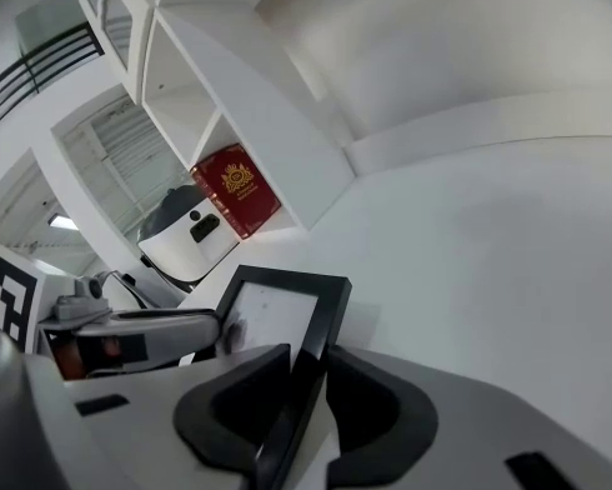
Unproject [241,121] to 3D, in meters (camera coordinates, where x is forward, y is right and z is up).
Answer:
(0.257, -0.099, 0.190)

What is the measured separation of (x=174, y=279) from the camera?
33.43 inches

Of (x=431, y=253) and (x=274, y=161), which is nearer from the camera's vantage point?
(x=431, y=253)

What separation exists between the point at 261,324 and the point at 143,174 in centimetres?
475.8

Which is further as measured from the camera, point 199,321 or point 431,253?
point 431,253

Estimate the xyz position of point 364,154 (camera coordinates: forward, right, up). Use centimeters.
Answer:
(40.7, 13.4, 21.2)

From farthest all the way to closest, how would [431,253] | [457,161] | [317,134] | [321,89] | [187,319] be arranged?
[321,89], [317,134], [457,161], [431,253], [187,319]

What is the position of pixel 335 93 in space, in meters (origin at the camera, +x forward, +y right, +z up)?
(0.396, 0.070, 0.376)

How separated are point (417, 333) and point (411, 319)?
0.040 ft

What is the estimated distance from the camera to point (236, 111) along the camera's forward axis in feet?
0.822

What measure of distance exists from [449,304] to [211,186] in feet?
1.599

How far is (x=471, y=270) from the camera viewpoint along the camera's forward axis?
12.0 cm

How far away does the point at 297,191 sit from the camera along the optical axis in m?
0.326

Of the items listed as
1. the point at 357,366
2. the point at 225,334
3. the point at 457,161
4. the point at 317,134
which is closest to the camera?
the point at 357,366

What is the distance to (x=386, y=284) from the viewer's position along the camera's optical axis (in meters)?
0.161

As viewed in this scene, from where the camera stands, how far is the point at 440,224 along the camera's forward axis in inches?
7.02

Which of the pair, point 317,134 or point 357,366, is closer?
point 357,366

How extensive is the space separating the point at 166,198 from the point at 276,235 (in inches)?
28.72

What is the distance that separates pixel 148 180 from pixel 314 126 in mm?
4987

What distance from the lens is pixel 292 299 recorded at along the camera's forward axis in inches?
4.90

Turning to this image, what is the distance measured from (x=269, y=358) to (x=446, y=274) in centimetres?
14.7

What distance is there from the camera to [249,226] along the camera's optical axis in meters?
0.482

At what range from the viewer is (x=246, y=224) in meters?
0.478
